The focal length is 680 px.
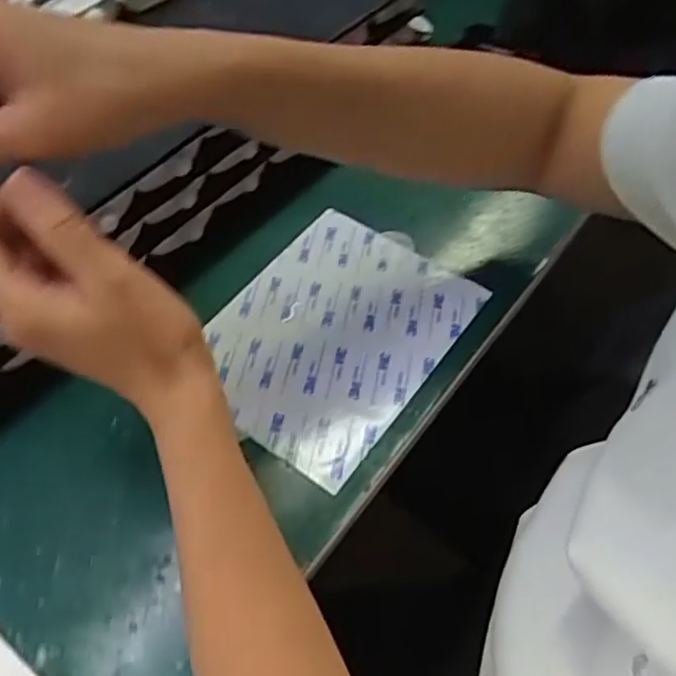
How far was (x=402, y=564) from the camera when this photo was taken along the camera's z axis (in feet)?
2.00

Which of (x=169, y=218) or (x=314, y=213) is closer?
(x=169, y=218)

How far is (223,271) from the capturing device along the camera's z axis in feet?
1.58

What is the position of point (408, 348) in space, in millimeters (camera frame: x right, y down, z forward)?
(44, 7, 428)

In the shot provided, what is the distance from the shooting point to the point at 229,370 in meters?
0.42

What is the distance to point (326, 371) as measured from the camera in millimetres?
417

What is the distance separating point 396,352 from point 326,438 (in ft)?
0.24

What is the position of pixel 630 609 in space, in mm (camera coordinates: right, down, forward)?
(122, 114, 286)

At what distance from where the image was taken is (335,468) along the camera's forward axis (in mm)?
383

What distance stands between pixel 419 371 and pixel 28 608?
0.25 meters

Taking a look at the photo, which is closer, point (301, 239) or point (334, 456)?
point (334, 456)

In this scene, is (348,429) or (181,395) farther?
(348,429)

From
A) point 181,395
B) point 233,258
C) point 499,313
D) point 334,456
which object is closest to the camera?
point 181,395

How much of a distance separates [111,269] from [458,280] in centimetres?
24.9

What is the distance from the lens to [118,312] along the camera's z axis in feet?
0.93

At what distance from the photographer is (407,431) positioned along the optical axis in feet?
1.31

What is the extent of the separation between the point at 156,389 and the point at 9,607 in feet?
0.49

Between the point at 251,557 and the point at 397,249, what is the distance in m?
0.24

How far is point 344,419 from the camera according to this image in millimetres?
397

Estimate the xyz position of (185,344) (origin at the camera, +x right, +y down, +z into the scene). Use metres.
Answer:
(-0.068, 0.003, 0.303)

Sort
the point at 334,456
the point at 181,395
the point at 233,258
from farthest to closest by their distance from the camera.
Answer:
the point at 233,258 → the point at 334,456 → the point at 181,395

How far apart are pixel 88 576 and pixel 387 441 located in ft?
0.57

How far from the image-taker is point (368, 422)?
397 mm
